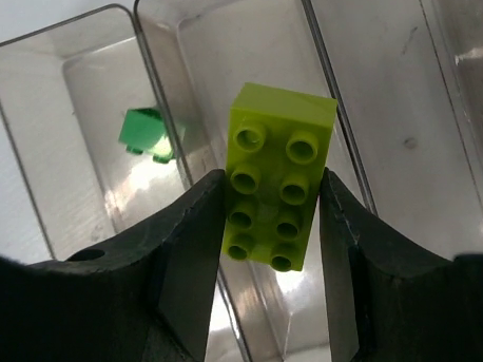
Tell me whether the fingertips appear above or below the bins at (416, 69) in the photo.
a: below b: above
a
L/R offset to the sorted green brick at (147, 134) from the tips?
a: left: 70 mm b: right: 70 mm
a
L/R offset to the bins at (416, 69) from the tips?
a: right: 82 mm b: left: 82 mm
a
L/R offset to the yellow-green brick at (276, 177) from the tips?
Right: 2 mm.
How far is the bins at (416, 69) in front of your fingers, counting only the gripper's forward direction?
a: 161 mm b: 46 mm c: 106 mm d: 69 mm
c
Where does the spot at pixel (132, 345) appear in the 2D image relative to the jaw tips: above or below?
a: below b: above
a
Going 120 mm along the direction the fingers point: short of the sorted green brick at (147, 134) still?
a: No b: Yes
a
